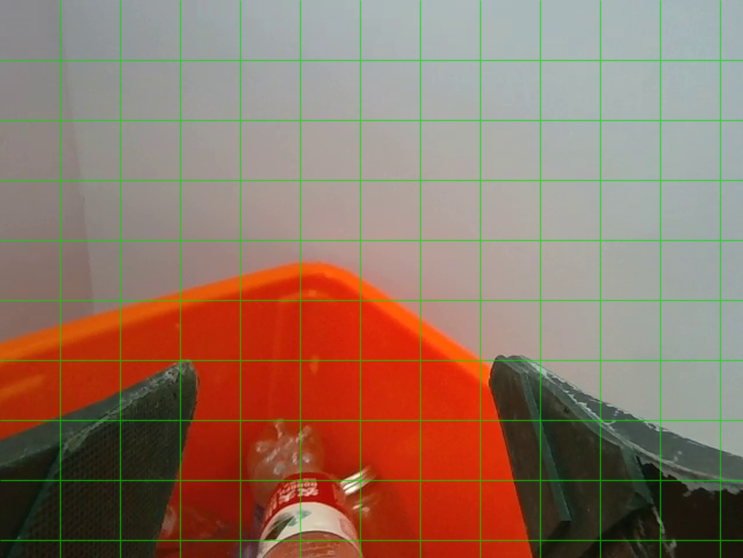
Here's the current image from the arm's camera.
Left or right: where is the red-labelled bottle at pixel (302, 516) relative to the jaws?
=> left
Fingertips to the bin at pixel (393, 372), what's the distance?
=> 10.0 inches
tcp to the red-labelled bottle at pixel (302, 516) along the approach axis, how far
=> 0.4 inches
